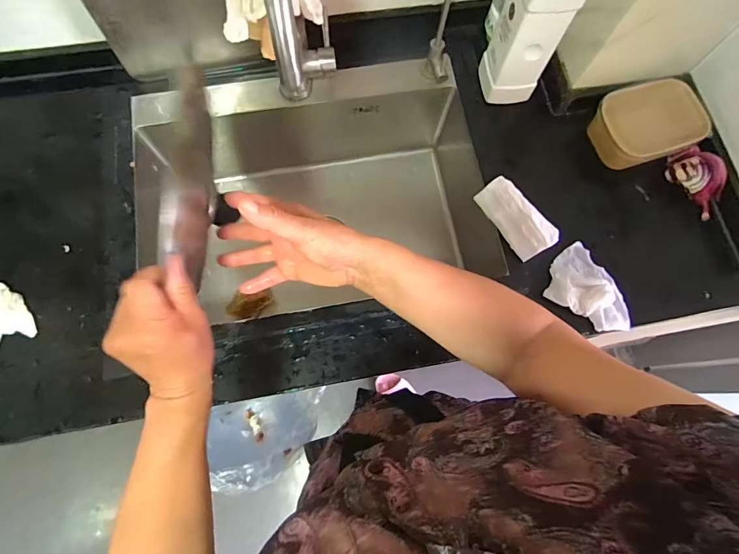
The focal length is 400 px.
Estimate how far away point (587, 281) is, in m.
0.578
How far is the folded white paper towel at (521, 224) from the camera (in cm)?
60.5
